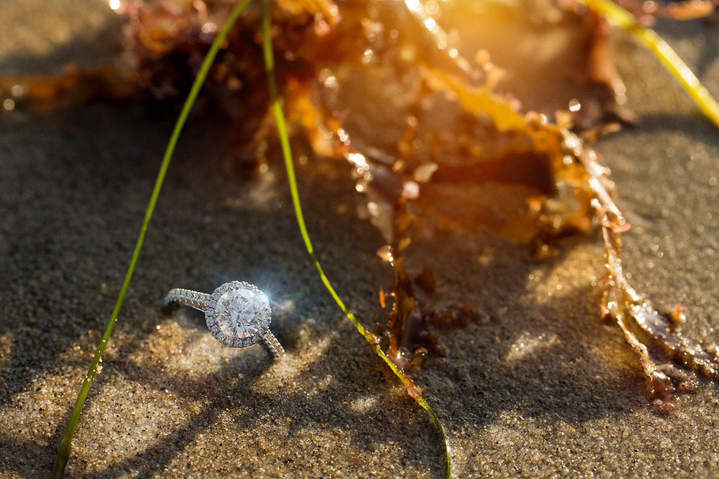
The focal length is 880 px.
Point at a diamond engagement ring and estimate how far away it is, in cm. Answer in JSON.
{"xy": [233, 314], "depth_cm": 13.7}
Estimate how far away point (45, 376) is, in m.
0.139
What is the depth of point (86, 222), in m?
0.167
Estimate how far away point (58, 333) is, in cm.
14.6
